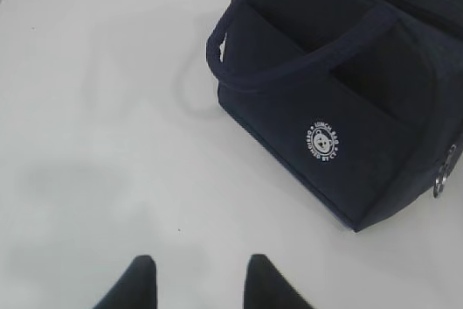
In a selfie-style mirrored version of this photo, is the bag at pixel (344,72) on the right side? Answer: no
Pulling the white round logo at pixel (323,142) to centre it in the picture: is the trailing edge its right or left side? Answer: right
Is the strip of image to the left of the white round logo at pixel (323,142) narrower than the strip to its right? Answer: no
